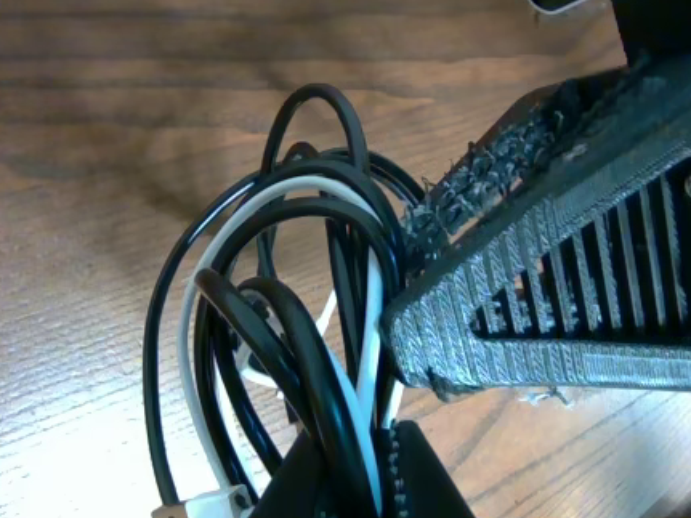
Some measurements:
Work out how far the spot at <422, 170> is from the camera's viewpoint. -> 11.7 inches.
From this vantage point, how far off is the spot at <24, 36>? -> 8.1 inches.
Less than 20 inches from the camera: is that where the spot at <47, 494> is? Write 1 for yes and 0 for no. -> 1
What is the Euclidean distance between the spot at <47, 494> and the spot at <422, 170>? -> 9.2 inches.
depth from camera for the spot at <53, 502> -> 8.2 inches.
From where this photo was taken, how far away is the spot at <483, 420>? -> 12.6 inches.
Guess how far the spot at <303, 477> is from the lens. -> 2.8 inches.
